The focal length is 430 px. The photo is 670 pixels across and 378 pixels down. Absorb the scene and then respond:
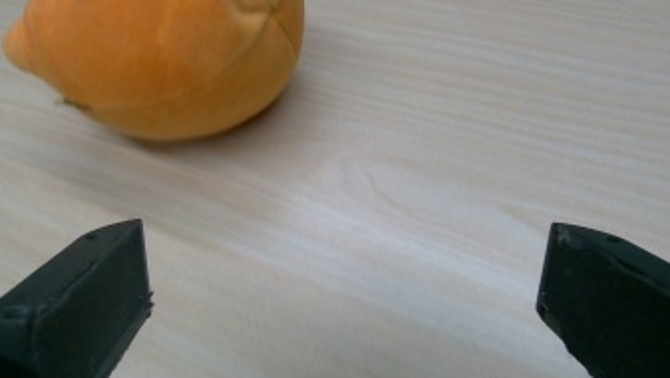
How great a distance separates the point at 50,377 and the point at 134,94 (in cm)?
15.5

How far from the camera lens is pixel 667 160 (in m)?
0.227

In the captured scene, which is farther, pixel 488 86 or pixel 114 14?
pixel 488 86

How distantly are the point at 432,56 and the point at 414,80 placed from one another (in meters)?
0.025

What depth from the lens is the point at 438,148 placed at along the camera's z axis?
23.6 cm

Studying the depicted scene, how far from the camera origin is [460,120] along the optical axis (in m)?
0.247

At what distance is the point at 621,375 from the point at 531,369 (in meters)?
0.108

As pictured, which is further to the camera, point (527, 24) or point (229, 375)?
point (527, 24)

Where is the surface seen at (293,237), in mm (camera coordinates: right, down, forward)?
(-20, 24, 207)

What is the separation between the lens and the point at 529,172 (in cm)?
22.6

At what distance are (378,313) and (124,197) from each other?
14.5 centimetres

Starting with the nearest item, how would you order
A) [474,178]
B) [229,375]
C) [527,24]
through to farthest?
[229,375]
[474,178]
[527,24]

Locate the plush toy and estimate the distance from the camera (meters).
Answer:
(166, 46), 0.176 meters

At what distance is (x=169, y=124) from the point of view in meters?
0.208

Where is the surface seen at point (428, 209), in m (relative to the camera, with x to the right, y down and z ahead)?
(0.045, 0.010, 0.215)

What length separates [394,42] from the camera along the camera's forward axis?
0.286m

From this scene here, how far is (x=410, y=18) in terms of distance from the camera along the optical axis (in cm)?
30.0

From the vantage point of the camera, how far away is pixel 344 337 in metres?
0.180
